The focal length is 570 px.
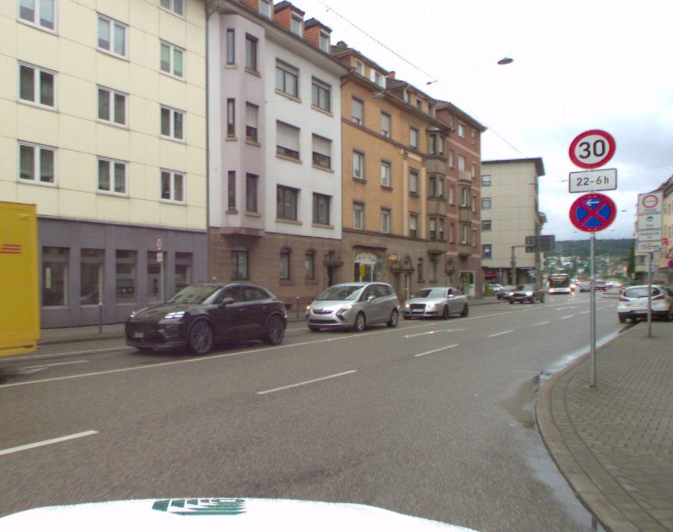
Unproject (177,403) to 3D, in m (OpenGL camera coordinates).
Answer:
(-2.04, -1.76, -7.06)

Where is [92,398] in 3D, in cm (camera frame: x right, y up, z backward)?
(-326, -177, -709)

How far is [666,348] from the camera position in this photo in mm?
15255

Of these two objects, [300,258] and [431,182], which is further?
[431,182]

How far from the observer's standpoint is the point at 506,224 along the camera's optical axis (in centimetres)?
8455

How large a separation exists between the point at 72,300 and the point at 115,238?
2.97 meters

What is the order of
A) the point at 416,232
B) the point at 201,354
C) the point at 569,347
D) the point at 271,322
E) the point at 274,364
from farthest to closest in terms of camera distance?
the point at 416,232 → the point at 569,347 → the point at 271,322 → the point at 201,354 → the point at 274,364

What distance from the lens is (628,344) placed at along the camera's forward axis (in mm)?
16274

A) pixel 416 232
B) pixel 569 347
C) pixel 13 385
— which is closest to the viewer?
pixel 13 385

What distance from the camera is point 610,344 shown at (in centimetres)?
1642

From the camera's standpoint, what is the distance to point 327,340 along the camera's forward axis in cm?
1581

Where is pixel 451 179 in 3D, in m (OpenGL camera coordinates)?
(9.20, 7.27, -52.92)

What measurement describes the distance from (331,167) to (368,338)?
19.7 metres

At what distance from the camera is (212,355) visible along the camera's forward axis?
12174mm

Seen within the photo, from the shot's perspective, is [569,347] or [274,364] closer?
[274,364]

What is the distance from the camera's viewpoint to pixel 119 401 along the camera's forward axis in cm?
694

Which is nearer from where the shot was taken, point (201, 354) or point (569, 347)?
point (201, 354)

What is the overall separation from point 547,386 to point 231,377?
4.79 meters

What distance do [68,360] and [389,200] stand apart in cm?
3435

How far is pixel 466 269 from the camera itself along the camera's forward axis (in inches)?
2214

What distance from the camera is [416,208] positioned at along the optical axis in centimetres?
4598

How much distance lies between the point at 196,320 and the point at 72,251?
859cm

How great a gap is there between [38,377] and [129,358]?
2.75 metres
